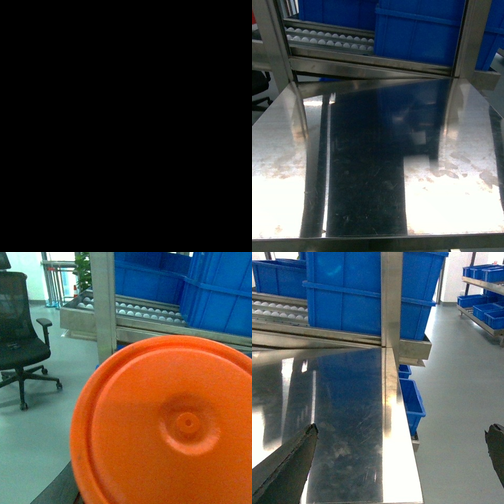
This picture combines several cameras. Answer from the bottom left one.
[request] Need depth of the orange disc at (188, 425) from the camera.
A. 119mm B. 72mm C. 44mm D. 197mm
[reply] B. 72mm
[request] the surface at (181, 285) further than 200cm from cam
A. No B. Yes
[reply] A. No
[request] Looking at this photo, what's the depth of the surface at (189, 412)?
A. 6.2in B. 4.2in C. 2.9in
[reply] C. 2.9in
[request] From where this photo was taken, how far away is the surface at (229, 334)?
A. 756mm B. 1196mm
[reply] A. 756mm
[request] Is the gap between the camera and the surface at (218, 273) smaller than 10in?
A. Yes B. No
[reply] B. No
